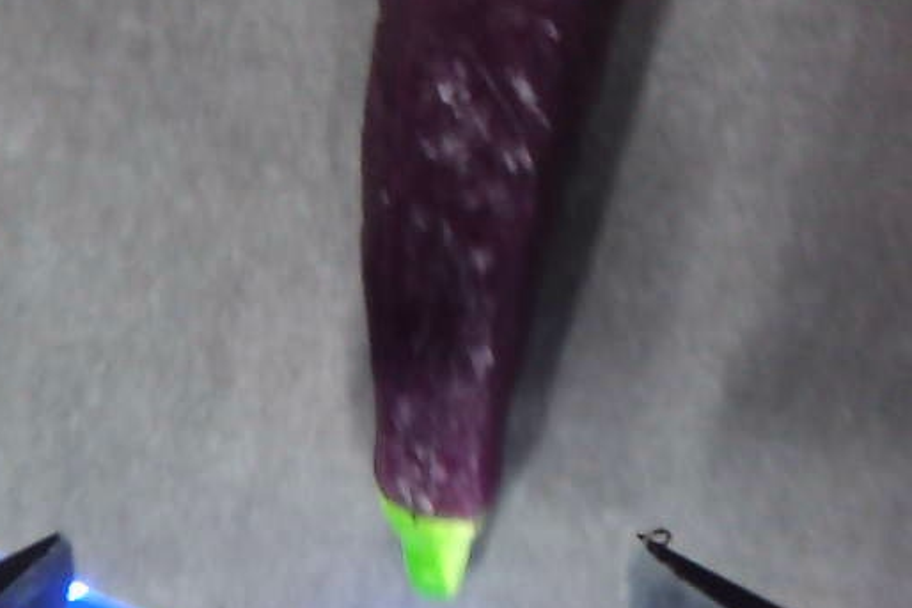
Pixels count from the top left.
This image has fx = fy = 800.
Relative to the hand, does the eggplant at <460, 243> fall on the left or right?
right
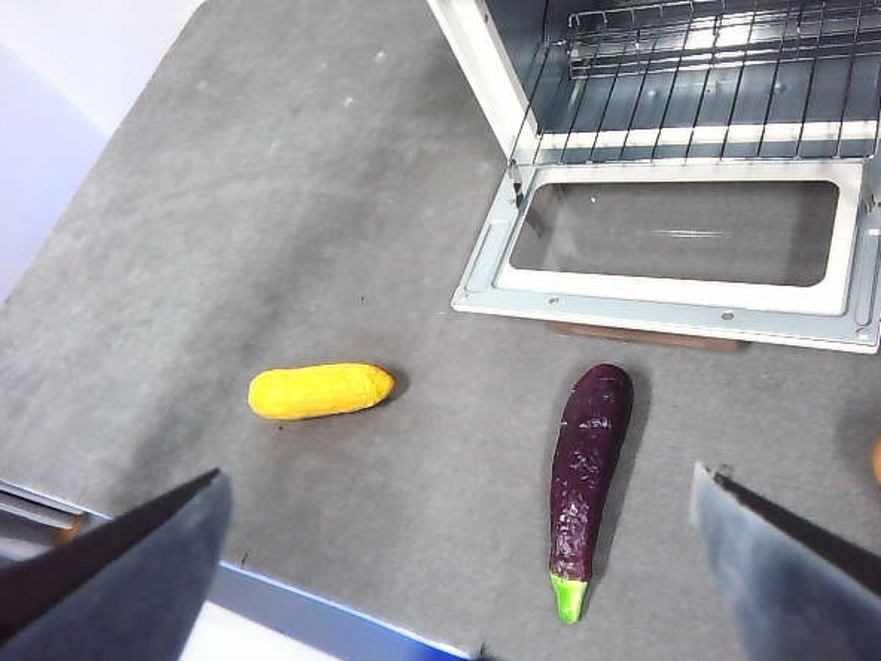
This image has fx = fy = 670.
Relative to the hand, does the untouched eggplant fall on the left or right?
right
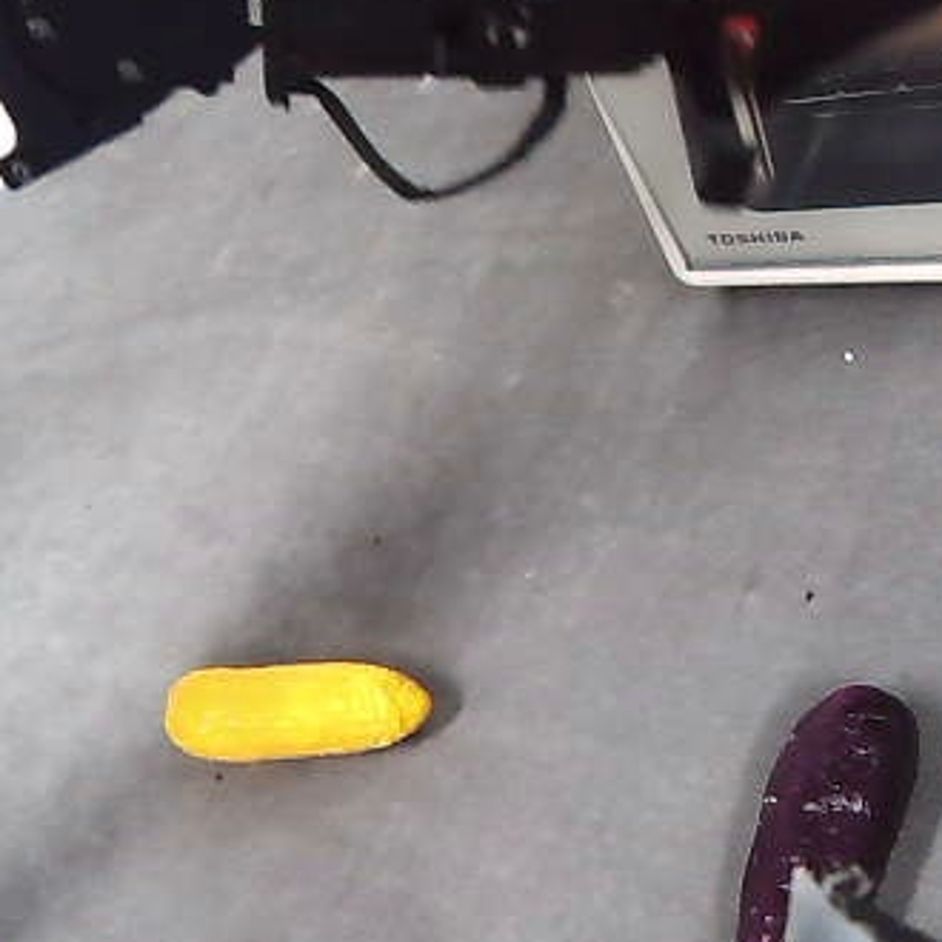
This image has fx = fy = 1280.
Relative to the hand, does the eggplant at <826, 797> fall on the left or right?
right
